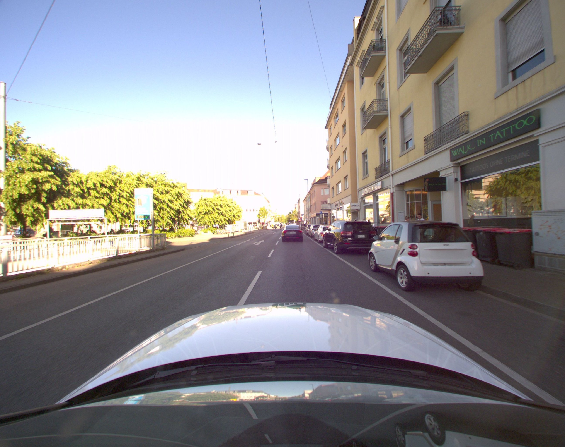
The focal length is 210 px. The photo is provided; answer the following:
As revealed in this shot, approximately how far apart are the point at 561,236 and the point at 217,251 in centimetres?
1319

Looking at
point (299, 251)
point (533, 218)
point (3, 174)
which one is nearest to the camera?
point (533, 218)

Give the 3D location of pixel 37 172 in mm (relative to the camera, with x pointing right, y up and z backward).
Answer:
(-16387, 3218, -13937)

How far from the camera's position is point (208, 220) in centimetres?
3475

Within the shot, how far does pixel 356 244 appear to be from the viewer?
969 cm

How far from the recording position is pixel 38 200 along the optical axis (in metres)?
14.6

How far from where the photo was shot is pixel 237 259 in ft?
30.5

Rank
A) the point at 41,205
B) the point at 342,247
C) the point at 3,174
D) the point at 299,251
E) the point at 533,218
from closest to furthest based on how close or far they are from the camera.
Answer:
1. the point at 533,218
2. the point at 342,247
3. the point at 299,251
4. the point at 3,174
5. the point at 41,205

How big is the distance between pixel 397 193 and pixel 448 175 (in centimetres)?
443

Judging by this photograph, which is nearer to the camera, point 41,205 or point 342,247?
point 342,247

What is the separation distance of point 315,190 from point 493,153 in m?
47.8

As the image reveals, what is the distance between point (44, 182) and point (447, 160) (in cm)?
2381

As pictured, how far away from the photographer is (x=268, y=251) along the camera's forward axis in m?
12.1

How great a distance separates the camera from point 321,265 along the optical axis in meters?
7.73

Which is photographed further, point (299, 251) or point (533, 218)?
point (299, 251)

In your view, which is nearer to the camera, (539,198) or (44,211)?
(539,198)

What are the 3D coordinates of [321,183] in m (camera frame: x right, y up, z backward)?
(8.71, 9.34, -51.91)

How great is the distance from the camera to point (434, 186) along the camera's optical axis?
9009 mm

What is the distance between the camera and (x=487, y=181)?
10.2 m

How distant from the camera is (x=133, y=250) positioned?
1156cm

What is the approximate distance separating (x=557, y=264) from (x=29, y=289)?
44.5 feet

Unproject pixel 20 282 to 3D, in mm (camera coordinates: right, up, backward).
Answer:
(-7667, -1722, -6089)

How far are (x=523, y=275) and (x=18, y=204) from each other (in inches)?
982
